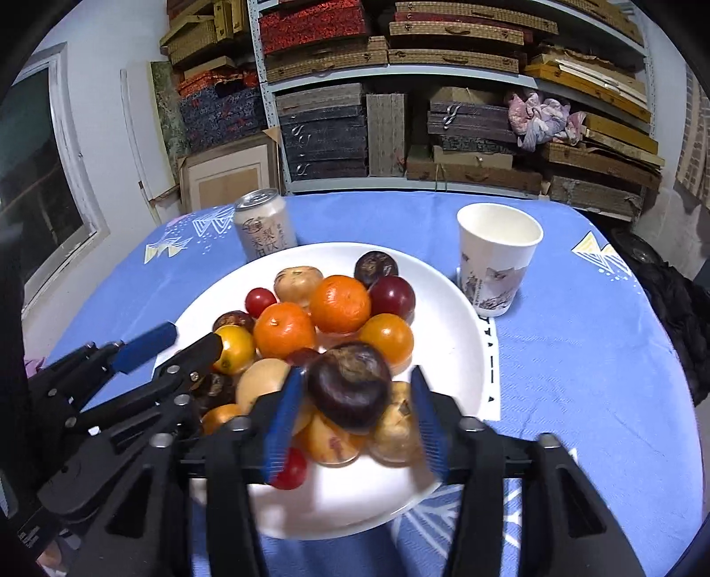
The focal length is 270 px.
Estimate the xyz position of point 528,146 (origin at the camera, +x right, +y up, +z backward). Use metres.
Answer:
(0.658, 0.599, -0.769)

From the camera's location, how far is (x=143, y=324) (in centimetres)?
26.8

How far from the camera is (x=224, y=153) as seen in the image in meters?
1.074

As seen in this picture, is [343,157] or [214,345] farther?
[343,157]

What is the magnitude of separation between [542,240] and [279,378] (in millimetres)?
358

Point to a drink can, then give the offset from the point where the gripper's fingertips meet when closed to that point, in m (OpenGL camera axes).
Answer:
(263, 226), offset (-0.099, 0.117, -0.137)

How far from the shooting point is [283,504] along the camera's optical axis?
121mm

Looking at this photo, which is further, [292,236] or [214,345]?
[292,236]

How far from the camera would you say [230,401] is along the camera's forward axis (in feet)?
0.543

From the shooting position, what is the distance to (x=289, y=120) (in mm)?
1019

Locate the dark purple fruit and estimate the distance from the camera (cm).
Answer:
[349, 386], 10.5 cm

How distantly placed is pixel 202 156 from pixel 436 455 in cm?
153.8

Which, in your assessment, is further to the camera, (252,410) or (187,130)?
(187,130)

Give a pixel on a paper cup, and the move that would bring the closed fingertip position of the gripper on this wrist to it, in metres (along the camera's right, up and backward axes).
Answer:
[495,257], offset (0.099, 0.070, -0.050)

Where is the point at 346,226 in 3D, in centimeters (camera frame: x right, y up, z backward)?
(-1.5, 10.3, -36.0)

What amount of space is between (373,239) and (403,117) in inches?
37.15

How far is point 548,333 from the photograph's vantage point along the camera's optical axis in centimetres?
20.1

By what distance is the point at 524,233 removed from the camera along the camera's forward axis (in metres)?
0.192

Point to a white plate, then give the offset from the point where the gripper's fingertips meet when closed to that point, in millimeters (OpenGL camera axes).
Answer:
(449, 319), offset (69, 24, -70)

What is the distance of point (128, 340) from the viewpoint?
0.250 meters

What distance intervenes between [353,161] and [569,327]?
1154mm
